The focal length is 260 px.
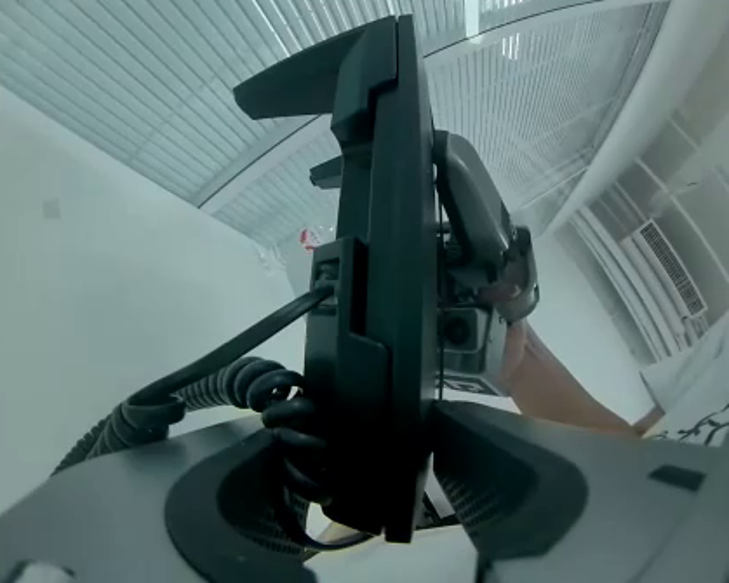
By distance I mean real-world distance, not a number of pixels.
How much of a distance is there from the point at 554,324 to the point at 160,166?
2833 mm

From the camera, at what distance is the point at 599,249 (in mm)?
1914

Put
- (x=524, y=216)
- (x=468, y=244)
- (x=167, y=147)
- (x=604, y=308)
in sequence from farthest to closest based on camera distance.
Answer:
(x=604, y=308)
(x=524, y=216)
(x=167, y=147)
(x=468, y=244)

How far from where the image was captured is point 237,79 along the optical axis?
12.80 inches

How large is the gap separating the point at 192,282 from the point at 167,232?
0.094 metres

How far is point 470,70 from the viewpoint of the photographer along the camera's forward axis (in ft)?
1.518

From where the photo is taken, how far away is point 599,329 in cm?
207.0

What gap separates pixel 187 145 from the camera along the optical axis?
15.05 inches

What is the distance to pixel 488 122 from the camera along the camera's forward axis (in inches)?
25.44

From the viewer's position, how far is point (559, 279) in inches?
87.94

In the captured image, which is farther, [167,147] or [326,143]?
[326,143]

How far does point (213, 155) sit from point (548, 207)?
2.017 metres

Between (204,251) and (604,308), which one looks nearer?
(204,251)

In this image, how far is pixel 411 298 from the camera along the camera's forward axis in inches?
2.95

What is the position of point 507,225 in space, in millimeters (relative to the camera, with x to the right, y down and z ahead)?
(92, -42, 154)

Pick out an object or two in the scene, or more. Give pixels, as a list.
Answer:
- telephone (376, 235)
- coiled cord (202, 392)

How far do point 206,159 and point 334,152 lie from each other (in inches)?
10.93

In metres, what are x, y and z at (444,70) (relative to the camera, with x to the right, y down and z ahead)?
(0.172, -0.475, 0.445)
